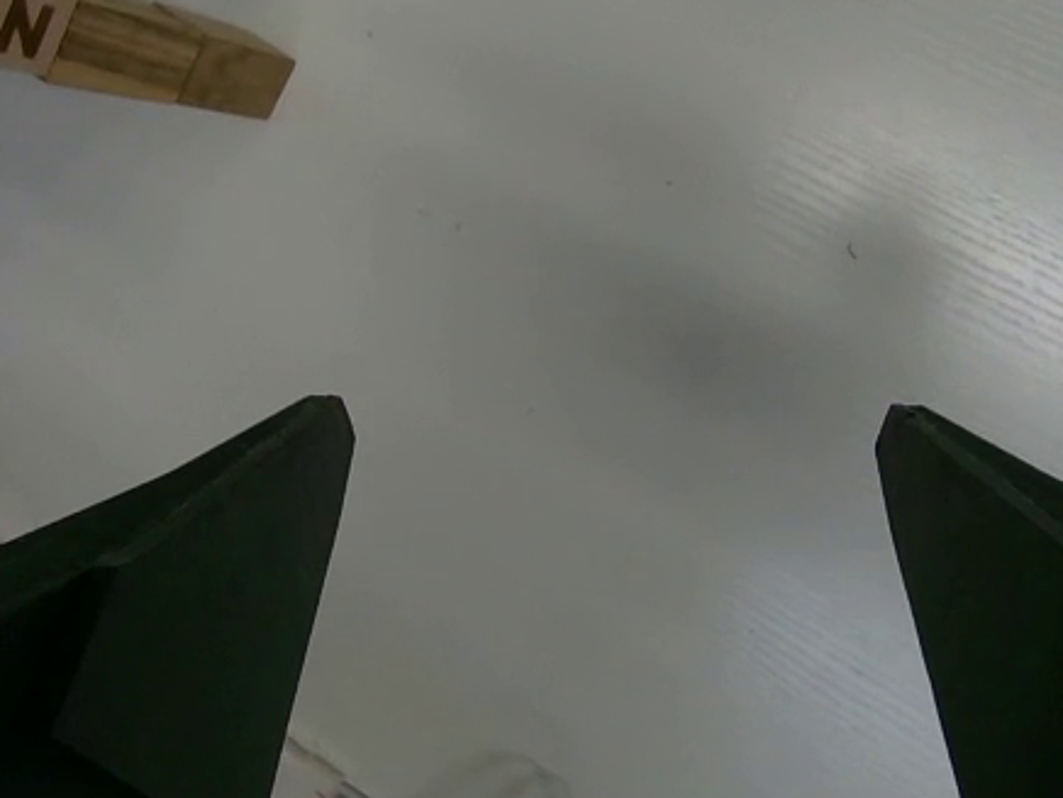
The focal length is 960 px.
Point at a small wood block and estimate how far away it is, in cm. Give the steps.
Position in the image: (242, 71)
Endpoints: (206, 108), (229, 26)
Apparent size = √((229 − 206)² + (108 − 26)²) = 85 px
Physical size ≈ 3.5 cm
Distance from the camera = focal length × physical size / apparent size = 960 × 3.5 / 85 = 39.5 cm
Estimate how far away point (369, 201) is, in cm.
41.2
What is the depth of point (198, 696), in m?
0.098
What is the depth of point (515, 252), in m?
0.396
